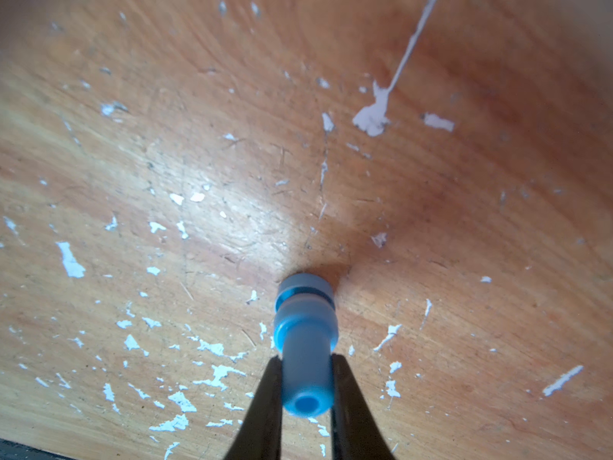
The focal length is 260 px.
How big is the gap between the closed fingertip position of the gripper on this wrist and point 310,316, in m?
0.018

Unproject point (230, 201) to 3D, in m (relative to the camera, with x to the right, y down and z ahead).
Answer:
(-0.028, -0.010, 0.097)

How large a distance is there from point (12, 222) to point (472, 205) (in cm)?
18.3

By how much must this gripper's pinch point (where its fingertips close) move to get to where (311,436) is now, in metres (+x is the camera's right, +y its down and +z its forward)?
(0.003, 0.089, 0.090)

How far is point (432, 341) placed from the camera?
0.130m

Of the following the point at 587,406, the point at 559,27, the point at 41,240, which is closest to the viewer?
the point at 559,27

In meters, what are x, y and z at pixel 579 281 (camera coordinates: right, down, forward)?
(0.113, 0.020, 0.106)

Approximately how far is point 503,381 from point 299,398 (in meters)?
0.131

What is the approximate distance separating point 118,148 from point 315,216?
72 mm

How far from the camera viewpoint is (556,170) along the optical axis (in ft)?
0.277

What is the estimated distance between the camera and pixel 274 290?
11.8 centimetres

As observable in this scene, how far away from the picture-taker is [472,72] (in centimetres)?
7.2

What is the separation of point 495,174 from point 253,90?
0.084 meters

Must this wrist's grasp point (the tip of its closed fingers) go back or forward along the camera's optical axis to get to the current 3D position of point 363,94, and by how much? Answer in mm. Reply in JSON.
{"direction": "back", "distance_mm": 20}

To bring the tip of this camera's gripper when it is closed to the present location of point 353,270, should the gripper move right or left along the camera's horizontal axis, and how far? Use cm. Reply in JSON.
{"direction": "right", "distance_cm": 1.9}

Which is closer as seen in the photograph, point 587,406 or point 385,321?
point 385,321

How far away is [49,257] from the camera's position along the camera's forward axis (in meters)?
0.116

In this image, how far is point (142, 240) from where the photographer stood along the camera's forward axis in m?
0.108

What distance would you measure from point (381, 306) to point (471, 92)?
8.5cm

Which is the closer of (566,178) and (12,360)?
(566,178)

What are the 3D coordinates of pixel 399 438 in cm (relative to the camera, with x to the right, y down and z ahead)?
(6.5, 13.4, 18.1)

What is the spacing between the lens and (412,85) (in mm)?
75

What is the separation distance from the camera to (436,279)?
110 millimetres

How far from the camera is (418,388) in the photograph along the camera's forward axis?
0.150 meters

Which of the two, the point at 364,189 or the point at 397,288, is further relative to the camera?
the point at 397,288

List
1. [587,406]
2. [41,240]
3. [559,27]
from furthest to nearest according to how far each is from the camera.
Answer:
[587,406] > [41,240] > [559,27]

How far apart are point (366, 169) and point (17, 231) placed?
0.480ft
